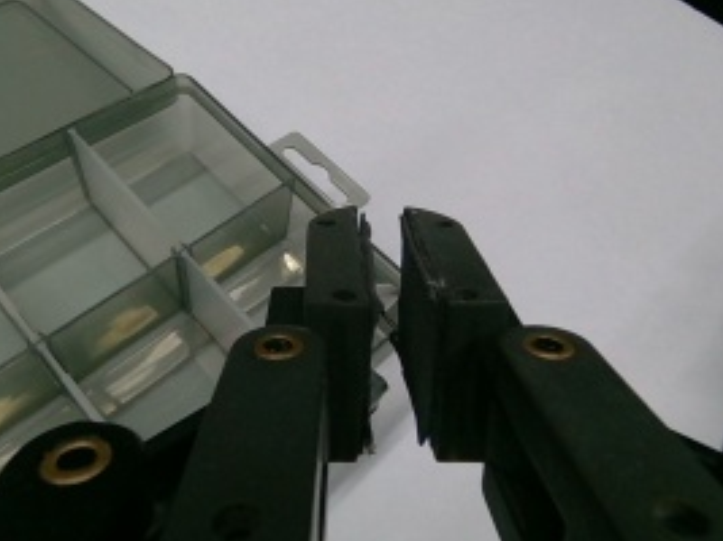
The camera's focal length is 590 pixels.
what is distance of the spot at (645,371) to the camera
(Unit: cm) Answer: 23.9
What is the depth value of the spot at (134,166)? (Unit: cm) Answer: 23.9
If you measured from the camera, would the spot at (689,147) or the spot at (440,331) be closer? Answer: spot at (440,331)
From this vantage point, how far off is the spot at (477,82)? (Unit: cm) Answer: 31.2
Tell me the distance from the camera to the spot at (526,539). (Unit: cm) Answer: 7.2
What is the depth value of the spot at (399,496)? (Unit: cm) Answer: 19.7
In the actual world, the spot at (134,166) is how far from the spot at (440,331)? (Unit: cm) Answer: 19.8
